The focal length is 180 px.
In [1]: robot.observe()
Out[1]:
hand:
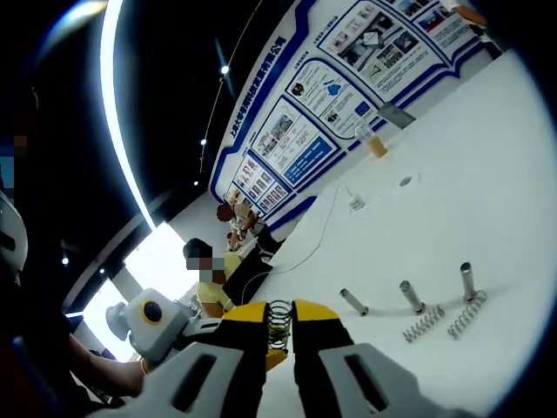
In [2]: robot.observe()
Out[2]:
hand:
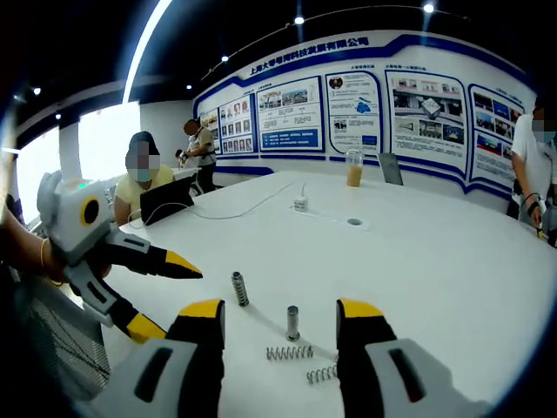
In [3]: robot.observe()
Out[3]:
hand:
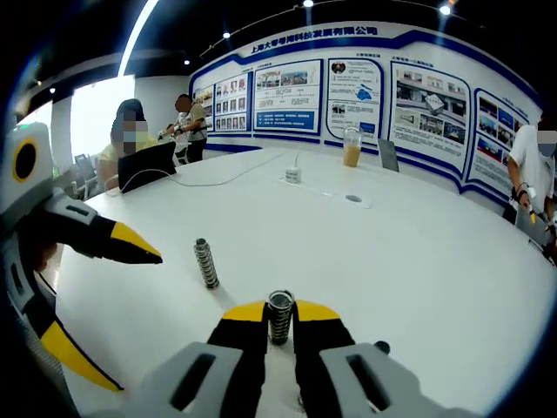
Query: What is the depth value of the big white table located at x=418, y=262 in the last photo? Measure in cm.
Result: about 21 cm
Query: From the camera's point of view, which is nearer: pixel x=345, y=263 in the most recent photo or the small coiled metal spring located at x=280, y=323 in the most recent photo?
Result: the small coiled metal spring located at x=280, y=323 in the most recent photo
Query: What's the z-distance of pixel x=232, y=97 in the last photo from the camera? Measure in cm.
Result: about 274 cm
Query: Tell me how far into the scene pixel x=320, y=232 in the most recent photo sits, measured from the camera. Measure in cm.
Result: about 28 cm
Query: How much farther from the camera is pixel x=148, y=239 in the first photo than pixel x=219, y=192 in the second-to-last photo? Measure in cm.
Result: 283 cm
